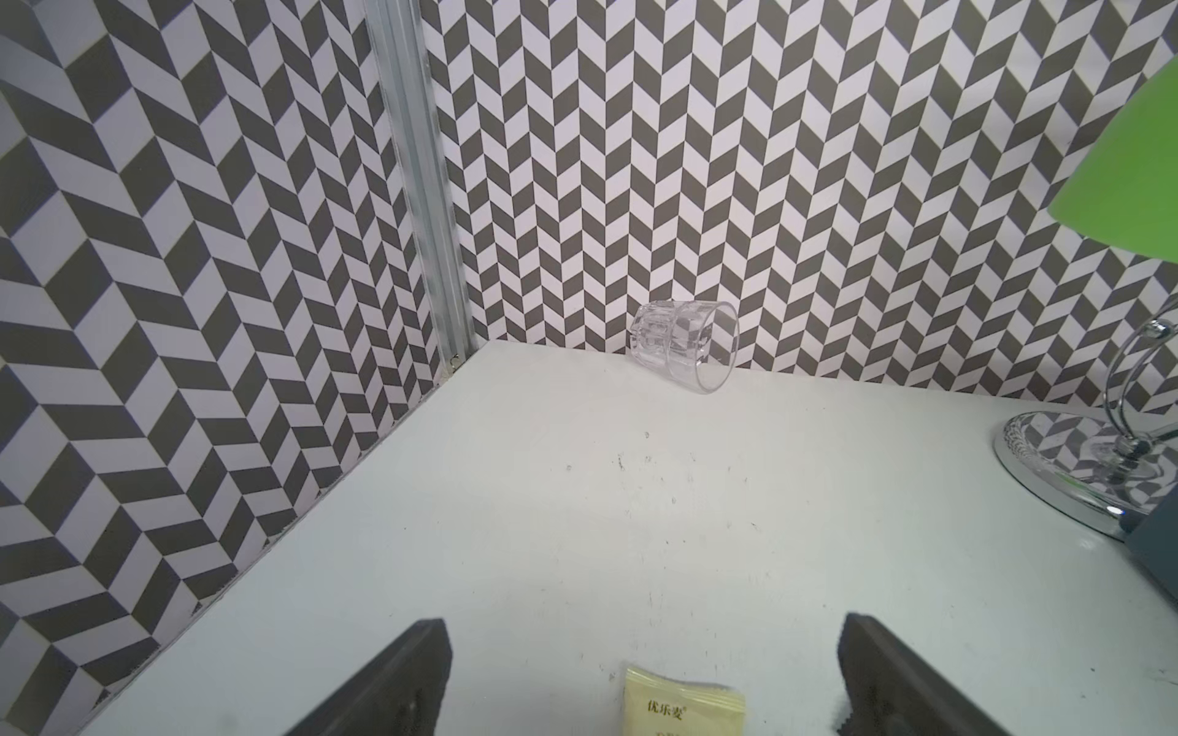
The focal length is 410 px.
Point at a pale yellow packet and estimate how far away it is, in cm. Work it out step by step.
Location: (686, 703)
Edges: (622, 700), (745, 703)
Size in the image = √((745 - 622)² + (703 - 700)²) = 123 px
True size ≈ 6.0 cm
Distance = focal length × true size / size in the image = 410 × 6.0 / 123 = 20.0 cm
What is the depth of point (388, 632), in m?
0.236
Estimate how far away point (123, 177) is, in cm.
22.2
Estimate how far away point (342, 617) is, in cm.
24.2
